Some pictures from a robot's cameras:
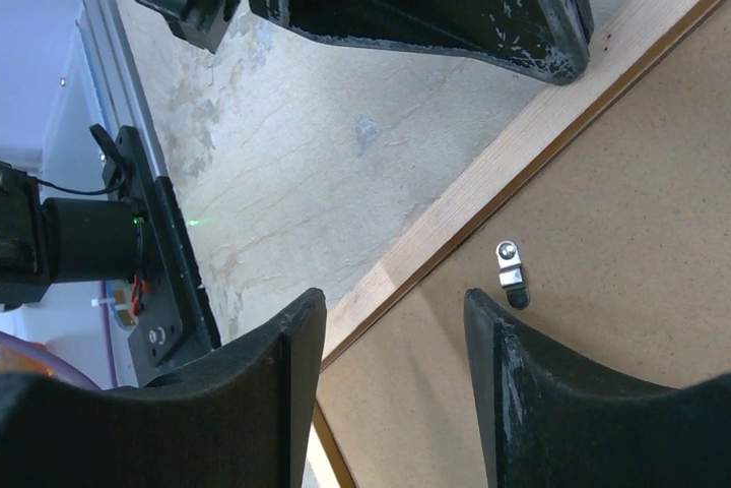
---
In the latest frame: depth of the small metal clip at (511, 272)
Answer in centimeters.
Estimated at 14.7 centimetres.
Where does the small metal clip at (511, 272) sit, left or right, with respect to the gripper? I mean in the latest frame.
For the small metal clip at (511, 272), it's right.
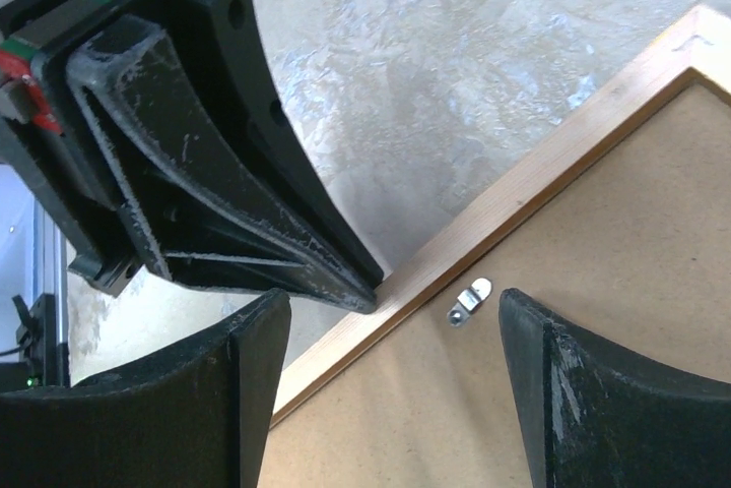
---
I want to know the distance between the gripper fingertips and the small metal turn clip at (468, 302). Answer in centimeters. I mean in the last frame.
I estimate 3.3 centimetres.
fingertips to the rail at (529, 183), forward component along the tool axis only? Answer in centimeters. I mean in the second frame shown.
Around 3.2 centimetres to go.
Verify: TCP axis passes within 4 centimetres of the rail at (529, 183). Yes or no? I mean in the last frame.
no
